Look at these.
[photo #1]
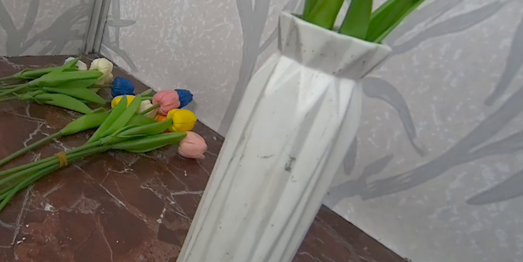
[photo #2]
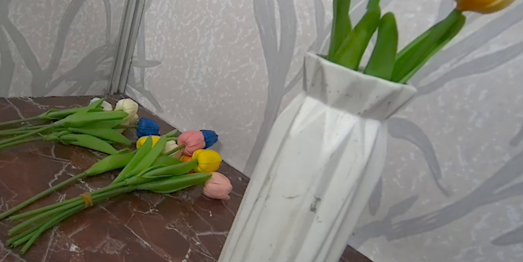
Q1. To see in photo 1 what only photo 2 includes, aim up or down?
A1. up

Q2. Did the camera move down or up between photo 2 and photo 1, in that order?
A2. down

